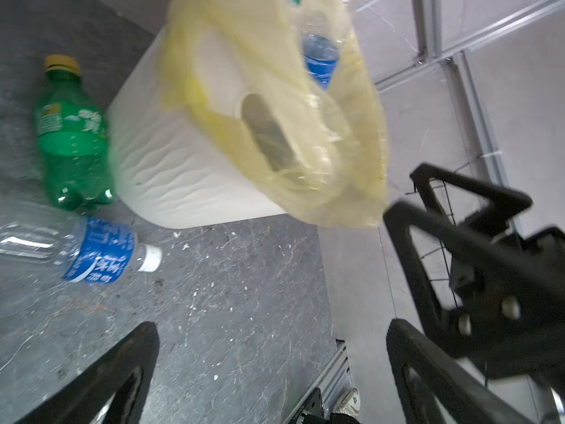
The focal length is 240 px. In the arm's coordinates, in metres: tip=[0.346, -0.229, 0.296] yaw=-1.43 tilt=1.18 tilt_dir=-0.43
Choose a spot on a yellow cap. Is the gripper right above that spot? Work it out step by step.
Yellow cap: at (61, 62)
Spot straight below the gripper: (59, 326)
Gap right in the image ~ -0.084 m
Gap up in the image ~ 0.248 m
Image right, in the arm's axes = (cos(yaw), sin(yaw)) = (cos(-1.43), sin(-1.43)) = (0.140, -0.990)
Image up, in the arm's axes = (-sin(yaw), cos(yaw)) = (0.990, 0.140)
Move = gap right * image right + gap up * image up = -0.084 * (0.140, -0.990) + 0.248 * (0.990, 0.140) = (0.234, 0.118) m
Goal = tip + move = (0.346, -0.229) + (0.234, 0.118) = (0.580, -0.111) m
Distance to move = sqrt(0.234**2 + 0.118**2) = 0.262 m
Lined up (within 0.02 m)? 0.262 >= 0.02, so no
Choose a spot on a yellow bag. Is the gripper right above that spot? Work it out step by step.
Yellow bag: at (303, 140)
Spot straight below the gripper: (59, 326)
Gap right in the image ~ 0.022 m
Gap up in the image ~ 0.100 m
Image right, in the arm's axes = (cos(yaw), sin(yaw)) = (cos(-1.43), sin(-1.43)) = (0.140, -0.990)
Image up, in the arm's axes = (-sin(yaw), cos(yaw)) = (0.990, 0.140)
Move = gap right * image right + gap up * image up = 0.022 * (0.140, -0.990) + 0.100 * (0.990, 0.140) = (0.102, -0.008) m
Goal = tip + move = (0.346, -0.229) + (0.102, -0.008) = (0.448, -0.237) m
Distance to move = sqrt(0.102**2 + (-0.008)**2) = 0.102 m
Lined up (within 0.02 m)? 0.102 >= 0.02, so no
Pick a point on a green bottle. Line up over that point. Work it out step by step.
Green bottle: at (70, 122)
Spot straight below the gripper: (59, 326)
Gap right in the image ~ -0.060 m (as if seen from straight overhead; perspective puts the point's pixel right of the landing spot)
Gap up in the image ~ 0.177 m
Image right, in the arm's axes = (cos(yaw), sin(yaw)) = (cos(-1.43), sin(-1.43)) = (0.140, -0.990)
Image up, in the arm's axes = (-sin(yaw), cos(yaw)) = (0.990, 0.140)
Move = gap right * image right + gap up * image up = -0.060 * (0.140, -0.990) + 0.177 * (0.990, 0.140) = (0.167, 0.084) m
Goal = tip + move = (0.346, -0.229) + (0.167, 0.084) = (0.513, -0.145) m
Distance to move = sqrt(0.167**2 + 0.084**2) = 0.187 m
Already lined up (within 0.02 m)? 0.187 >= 0.02, so no
